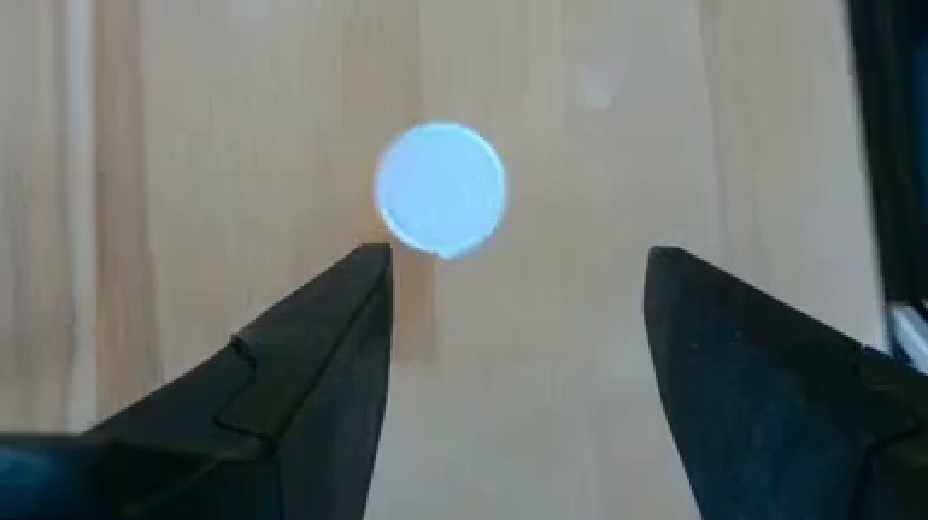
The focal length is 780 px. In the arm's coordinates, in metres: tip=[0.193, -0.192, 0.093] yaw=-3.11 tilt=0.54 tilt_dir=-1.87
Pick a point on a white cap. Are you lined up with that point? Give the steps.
White cap: pixel (439, 186)
Spot straight below the gripper: (422, 278)
Error right in the picture ≈ -0.004 m
Error up in the picture ≈ 0.019 m
Picture right, in the arm's axes = (cos(yaw), sin(yaw)) = (cos(-3.11), sin(-3.11)) = (-1.000, -0.032)
Picture up, in the arm's axes = (-sin(yaw), cos(yaw)) = (0.032, -1.000)
Move = error right · picture right + error up · picture up = -0.004 · (-1.000, -0.032) + 0.019 · (0.032, -1.000) = (0.005, -0.019) m
Target = tip + move = (0.193, -0.192) + (0.005, -0.019) = (0.198, -0.211) m
Distance to move = √(0.005² + (-0.019)²) = 0.01965 m
Lined up (within 0.02 m)? 0.01965 < 0.02, so yes
